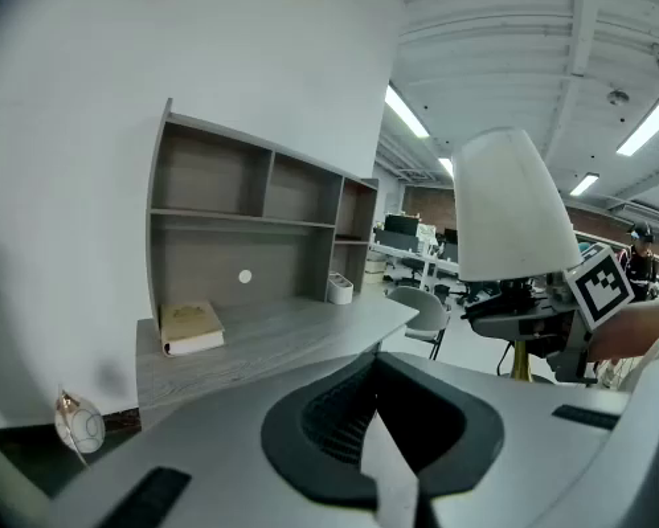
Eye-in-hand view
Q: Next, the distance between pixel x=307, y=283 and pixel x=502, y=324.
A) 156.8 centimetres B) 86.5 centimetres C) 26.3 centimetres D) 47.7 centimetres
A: B
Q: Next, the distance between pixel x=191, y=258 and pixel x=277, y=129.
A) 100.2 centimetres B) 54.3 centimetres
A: B
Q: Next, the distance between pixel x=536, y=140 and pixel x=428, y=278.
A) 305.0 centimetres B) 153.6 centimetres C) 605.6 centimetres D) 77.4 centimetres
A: A
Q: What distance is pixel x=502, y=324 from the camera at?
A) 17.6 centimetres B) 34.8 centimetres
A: A
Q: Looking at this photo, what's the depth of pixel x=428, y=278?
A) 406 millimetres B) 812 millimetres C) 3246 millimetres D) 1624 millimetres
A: C
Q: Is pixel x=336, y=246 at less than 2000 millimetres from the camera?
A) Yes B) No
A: A
